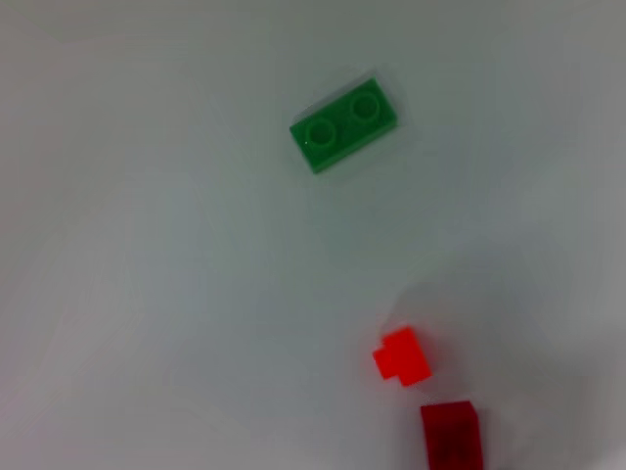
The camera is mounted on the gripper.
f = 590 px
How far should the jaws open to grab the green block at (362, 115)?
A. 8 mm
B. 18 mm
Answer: B. 18 mm
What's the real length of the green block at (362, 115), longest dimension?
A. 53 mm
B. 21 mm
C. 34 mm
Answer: C. 34 mm
